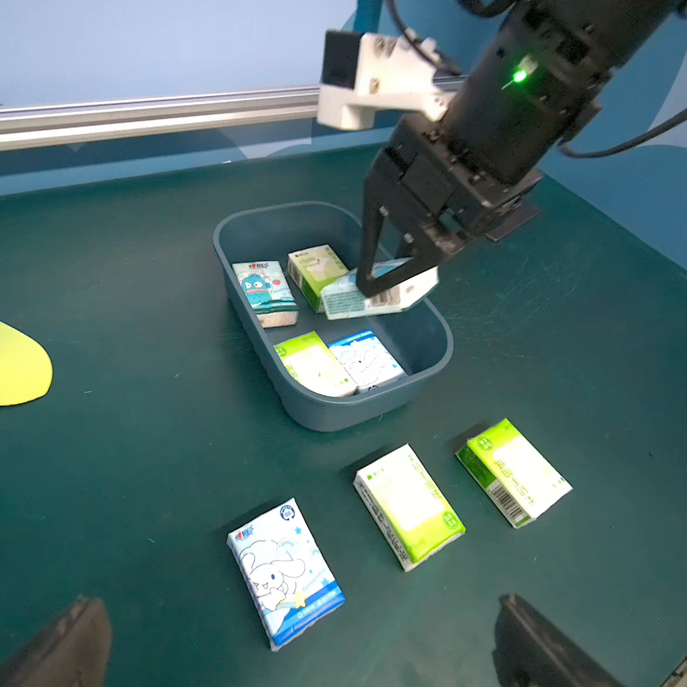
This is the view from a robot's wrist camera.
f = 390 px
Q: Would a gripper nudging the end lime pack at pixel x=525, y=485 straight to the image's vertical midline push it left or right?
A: left
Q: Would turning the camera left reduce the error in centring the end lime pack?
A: no
